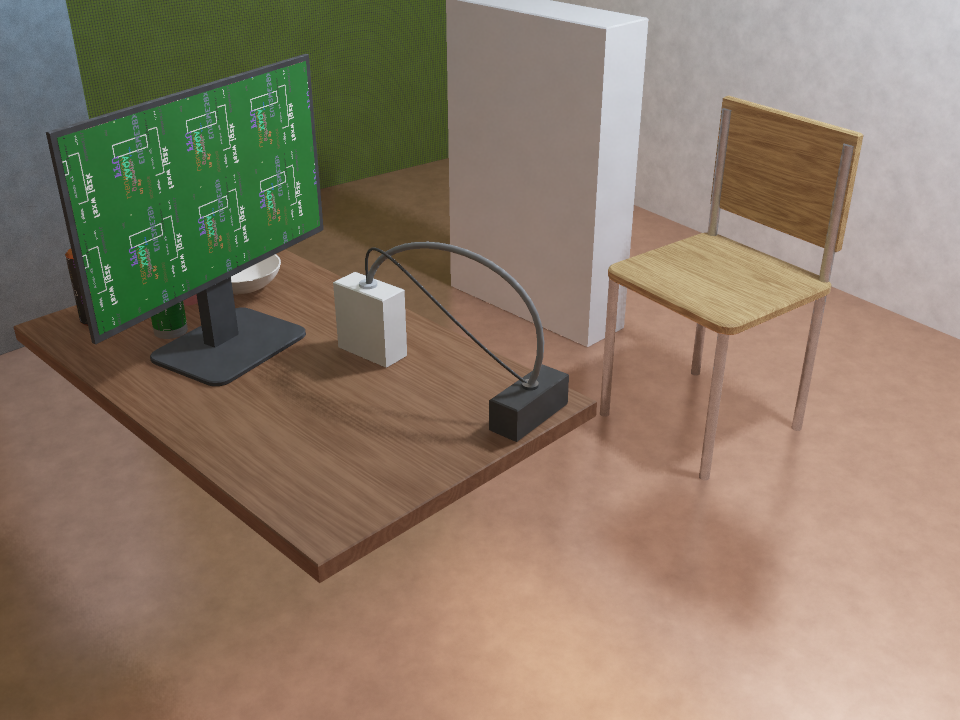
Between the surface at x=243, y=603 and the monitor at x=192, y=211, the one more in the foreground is the monitor at x=192, y=211.
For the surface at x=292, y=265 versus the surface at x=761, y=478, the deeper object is the surface at x=761, y=478.
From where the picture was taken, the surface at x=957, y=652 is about 7.0 feet away.
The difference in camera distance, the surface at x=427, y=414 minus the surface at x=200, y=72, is -8.0 feet.
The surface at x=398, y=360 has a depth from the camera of 5.4 feet.
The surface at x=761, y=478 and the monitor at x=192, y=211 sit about 5.6 feet from each other.
